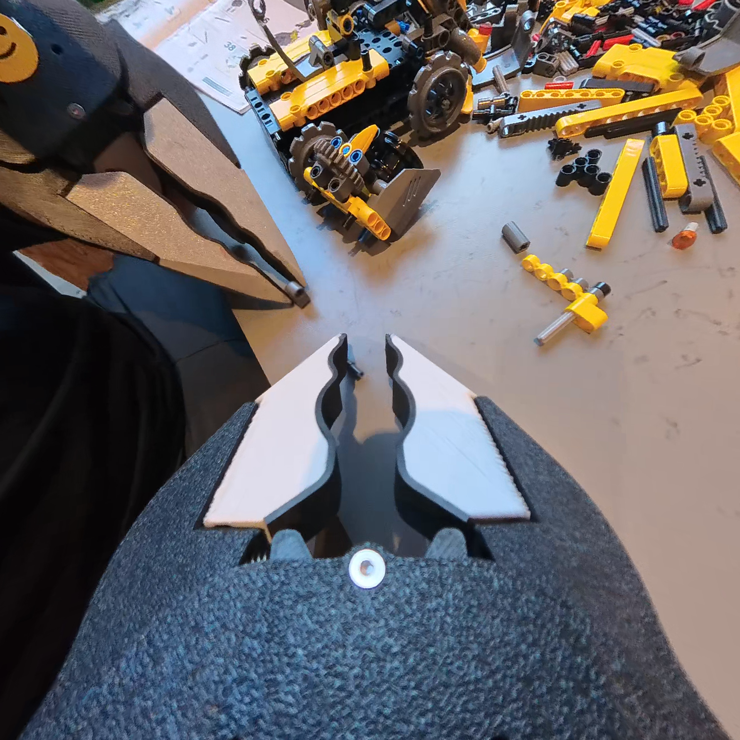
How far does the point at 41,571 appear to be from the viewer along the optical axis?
0.602 ft

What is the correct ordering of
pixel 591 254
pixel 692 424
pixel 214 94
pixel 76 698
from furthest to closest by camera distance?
pixel 214 94, pixel 591 254, pixel 692 424, pixel 76 698

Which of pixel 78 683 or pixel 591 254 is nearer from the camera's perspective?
pixel 78 683

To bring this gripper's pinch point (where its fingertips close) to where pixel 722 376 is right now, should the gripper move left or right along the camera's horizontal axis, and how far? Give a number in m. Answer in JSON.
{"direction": "right", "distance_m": 0.143}

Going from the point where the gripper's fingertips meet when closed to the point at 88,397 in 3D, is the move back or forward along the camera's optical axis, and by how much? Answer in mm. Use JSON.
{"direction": "forward", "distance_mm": 64}

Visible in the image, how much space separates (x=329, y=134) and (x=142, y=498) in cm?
27.6

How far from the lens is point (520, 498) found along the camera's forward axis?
0.068m

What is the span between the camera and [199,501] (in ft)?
0.217

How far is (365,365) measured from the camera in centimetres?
16.0

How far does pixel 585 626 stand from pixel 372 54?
0.268 meters

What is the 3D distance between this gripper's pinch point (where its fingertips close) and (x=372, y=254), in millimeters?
63

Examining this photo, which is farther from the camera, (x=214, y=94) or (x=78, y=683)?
(x=214, y=94)

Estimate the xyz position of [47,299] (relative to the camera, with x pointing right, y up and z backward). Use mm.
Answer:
(-266, 58, -255)

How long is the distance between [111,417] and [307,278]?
177mm

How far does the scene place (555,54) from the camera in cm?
20.6

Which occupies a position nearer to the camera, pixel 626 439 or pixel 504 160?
pixel 626 439

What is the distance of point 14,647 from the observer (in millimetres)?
179

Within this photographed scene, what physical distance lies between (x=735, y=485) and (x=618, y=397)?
4.5 cm

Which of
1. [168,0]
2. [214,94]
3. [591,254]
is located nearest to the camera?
[591,254]

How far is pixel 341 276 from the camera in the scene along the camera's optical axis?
183 mm

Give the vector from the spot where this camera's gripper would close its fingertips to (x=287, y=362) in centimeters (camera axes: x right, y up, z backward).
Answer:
(-4.5, -1.0, -1.7)

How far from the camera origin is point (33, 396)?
196 millimetres

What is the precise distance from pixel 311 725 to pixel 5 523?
24.0 cm

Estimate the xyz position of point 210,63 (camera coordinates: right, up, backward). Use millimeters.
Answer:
(-153, 293, -297)

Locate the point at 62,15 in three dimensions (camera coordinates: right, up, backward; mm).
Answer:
(-125, 144, -126)

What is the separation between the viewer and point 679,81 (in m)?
0.172

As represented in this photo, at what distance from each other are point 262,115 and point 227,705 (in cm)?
26.8
